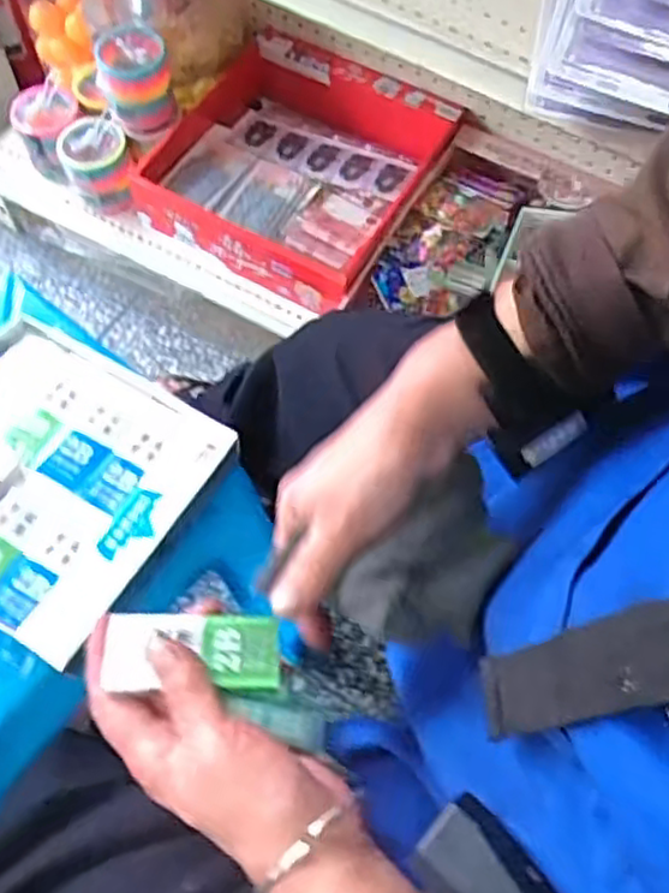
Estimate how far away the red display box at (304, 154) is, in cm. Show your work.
Endpoints: (185, 113), (393, 228)
Physical span ≈ 31.2 cm
Span in the image = √((393 − 185)² + (228 − 113)²) = 238 px
Focal length ≈ 820 px
Distance from the camera = focal length × physical span ÷ span in the image = 820 × 31.2 ÷ 238 = 107.5 cm
